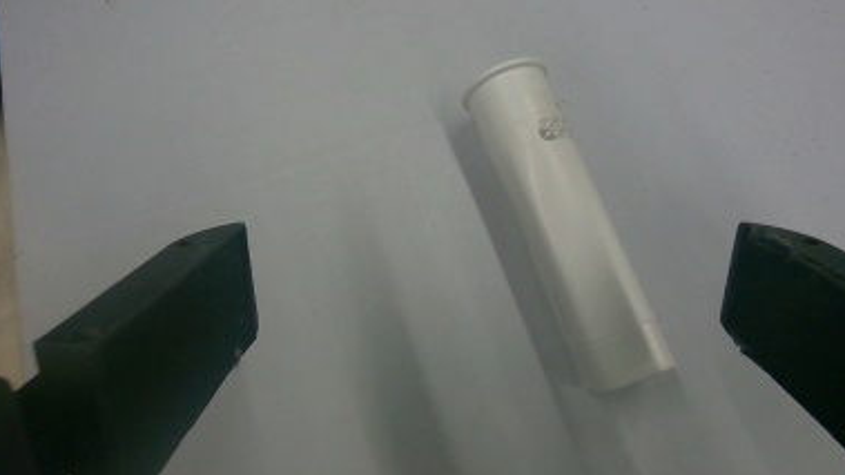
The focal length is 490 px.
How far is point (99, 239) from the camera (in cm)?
14.6
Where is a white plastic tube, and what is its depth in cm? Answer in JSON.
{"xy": [585, 270], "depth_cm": 12.0}
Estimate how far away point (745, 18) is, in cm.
16.9
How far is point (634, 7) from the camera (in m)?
0.170
